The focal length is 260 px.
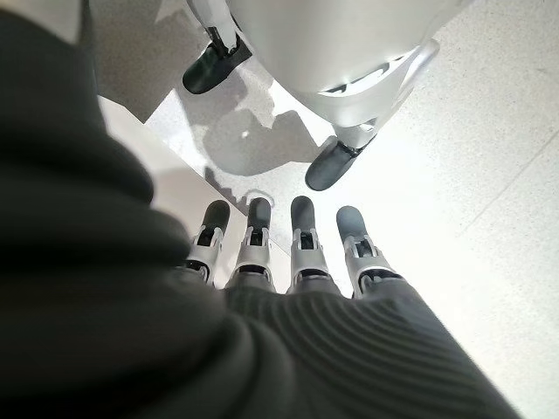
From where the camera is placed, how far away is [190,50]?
1.747ft

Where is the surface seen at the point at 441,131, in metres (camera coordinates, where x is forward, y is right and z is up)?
(0.472, 0.335, 0.144)

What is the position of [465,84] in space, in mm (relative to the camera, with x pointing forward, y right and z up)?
(461, 372, 226)

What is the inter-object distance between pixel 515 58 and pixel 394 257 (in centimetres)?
41.2

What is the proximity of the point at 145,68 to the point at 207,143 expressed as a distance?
20.9 cm

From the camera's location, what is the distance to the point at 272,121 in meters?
0.516

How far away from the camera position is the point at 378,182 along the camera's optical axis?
493 mm

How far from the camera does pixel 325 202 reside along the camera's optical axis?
50.8 centimetres

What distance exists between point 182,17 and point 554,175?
0.765 metres

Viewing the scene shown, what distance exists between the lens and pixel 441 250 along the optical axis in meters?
0.482

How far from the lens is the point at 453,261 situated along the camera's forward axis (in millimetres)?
480

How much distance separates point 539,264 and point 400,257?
241 mm

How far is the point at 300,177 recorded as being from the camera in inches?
20.13

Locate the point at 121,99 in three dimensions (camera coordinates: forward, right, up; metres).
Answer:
(0.553, -0.289, 0.238)

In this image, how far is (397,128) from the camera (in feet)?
1.586

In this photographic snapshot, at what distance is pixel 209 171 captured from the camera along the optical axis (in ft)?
1.764

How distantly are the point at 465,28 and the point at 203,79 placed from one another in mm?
487

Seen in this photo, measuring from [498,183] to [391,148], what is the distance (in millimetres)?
194
